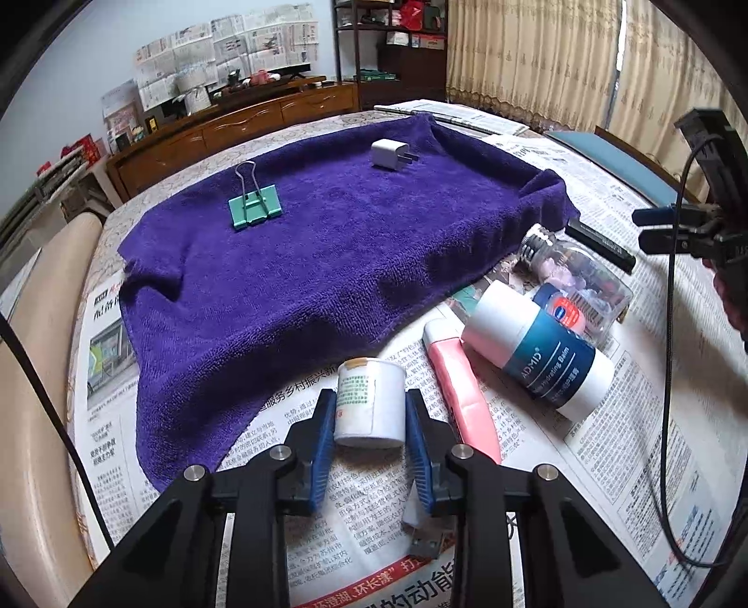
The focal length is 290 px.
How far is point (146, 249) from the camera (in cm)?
15.8
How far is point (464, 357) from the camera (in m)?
0.129
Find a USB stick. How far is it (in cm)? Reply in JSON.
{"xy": [428, 545], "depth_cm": 8.9}
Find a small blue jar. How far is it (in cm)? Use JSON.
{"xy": [561, 306], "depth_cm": 13.5}
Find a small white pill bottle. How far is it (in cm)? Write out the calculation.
Location: (371, 404)
Endpoints: (337, 401), (405, 405)
Span in the image = √((405 − 337)² + (405 − 401)²) = 68 px
Physical span ≈ 2.5 cm
Distance from the camera = focal length × physical span ÷ span in the image = 290 × 2.5 ÷ 68 = 10.7 cm
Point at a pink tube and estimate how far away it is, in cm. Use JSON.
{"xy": [460, 397], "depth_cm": 11.8}
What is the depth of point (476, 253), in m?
0.156
